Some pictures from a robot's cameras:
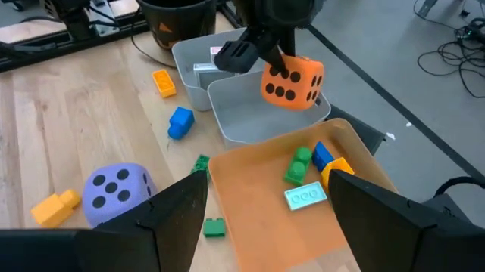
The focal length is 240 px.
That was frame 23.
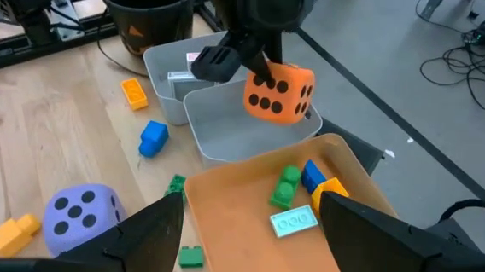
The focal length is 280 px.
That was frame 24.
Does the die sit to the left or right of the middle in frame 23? left
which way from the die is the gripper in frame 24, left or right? right
